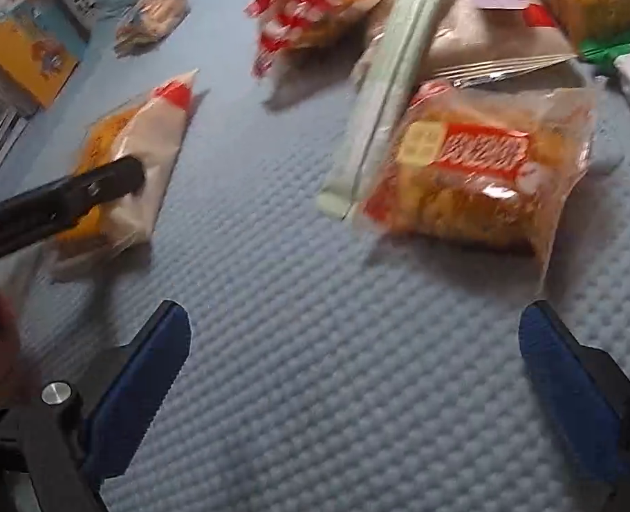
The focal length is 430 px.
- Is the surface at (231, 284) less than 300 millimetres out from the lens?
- Yep
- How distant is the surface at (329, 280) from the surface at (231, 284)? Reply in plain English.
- The distance is about 46 millimetres.
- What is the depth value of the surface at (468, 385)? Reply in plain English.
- Close to 122 millimetres.
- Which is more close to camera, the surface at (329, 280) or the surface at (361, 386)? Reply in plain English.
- The surface at (361, 386) is closer.
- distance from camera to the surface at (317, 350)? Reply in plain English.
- Approximately 150 millimetres.
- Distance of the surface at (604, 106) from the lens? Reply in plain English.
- Close to 137 millimetres.
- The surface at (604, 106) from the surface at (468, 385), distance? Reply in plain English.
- approx 124 millimetres
